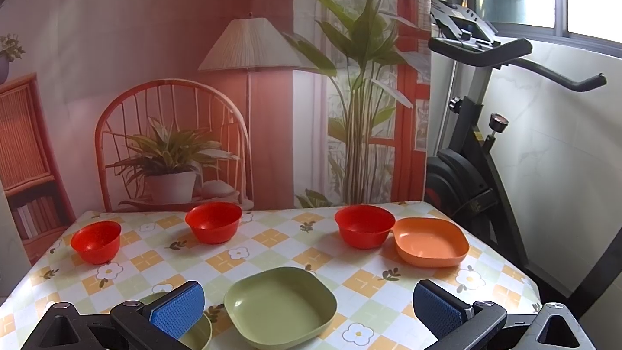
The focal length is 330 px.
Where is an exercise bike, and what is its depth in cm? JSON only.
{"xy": [464, 186], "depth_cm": 89.8}
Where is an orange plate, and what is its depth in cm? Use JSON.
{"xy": [426, 241], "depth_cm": 63.7}
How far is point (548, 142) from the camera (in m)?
0.839
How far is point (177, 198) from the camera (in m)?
0.841
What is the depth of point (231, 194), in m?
0.879
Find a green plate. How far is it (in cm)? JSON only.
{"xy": [279, 308], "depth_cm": 47.1}
